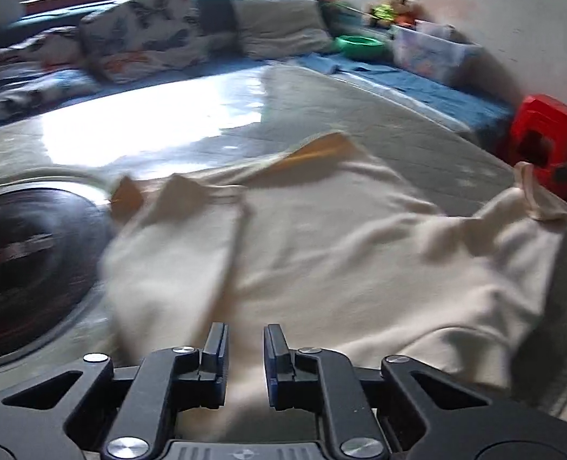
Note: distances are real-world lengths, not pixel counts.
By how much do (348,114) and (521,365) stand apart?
1.433 ft

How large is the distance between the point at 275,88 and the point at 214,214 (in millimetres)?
387

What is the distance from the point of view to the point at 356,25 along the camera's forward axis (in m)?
2.281

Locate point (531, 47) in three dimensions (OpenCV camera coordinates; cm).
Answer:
(128.2, -92.3, 158.9)

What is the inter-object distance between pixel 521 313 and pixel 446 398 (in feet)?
0.736

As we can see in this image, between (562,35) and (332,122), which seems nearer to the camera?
(332,122)

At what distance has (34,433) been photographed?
57mm

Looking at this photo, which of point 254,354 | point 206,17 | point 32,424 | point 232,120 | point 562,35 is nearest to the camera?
point 32,424

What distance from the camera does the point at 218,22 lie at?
2.045 m

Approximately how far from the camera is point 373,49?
2.079 m

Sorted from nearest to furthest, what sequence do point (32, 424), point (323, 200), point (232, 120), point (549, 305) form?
point (32, 424) → point (549, 305) → point (323, 200) → point (232, 120)

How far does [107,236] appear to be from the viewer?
320mm

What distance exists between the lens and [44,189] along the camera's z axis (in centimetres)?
37.2

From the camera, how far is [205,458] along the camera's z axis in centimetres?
6.0

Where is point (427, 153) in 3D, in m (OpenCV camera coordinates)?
(0.191, -0.101, 0.496)

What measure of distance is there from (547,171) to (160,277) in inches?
69.25

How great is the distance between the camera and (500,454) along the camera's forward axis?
5.5cm

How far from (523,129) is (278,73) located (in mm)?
1353

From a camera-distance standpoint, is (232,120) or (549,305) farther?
(232,120)

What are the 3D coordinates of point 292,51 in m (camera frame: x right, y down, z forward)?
(0.064, -1.020, 2.123)

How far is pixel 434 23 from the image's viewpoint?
200.6cm

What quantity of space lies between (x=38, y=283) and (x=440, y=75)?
2082 mm

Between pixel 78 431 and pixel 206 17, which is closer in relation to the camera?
pixel 78 431
